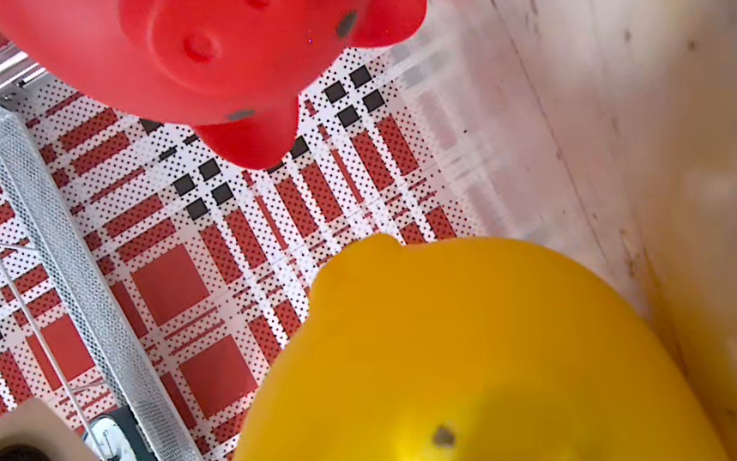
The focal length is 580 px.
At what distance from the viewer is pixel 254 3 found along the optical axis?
134 millimetres

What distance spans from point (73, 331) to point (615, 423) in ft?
2.483

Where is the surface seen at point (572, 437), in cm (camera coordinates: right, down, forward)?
(2.9, 2.7, 7.6)

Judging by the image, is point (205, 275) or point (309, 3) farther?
point (205, 275)

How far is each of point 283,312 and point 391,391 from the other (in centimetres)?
62.6

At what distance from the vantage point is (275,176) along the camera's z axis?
722 mm

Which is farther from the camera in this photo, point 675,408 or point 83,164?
point 83,164

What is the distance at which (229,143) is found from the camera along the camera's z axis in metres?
0.198

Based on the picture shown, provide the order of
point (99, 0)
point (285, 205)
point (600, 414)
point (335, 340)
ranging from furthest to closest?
point (285, 205), point (99, 0), point (335, 340), point (600, 414)

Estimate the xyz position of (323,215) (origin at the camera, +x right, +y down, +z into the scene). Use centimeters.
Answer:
(-4.8, -1.5, 70.8)

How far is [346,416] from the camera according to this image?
91 millimetres

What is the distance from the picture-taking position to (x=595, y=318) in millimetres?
97

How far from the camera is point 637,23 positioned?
7.1cm

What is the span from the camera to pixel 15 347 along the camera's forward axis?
751 millimetres

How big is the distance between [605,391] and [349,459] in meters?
0.041

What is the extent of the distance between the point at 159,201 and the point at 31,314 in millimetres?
193

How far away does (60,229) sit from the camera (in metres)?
0.709

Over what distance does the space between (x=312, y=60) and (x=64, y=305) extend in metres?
0.640

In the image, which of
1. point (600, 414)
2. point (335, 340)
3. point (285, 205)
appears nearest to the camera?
point (600, 414)

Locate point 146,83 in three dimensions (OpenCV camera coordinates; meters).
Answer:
(-0.050, -0.031, 0.149)

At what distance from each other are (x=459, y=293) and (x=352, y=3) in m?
0.081

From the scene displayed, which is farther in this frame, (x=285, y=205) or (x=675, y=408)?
(x=285, y=205)

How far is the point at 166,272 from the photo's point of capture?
2.385 feet
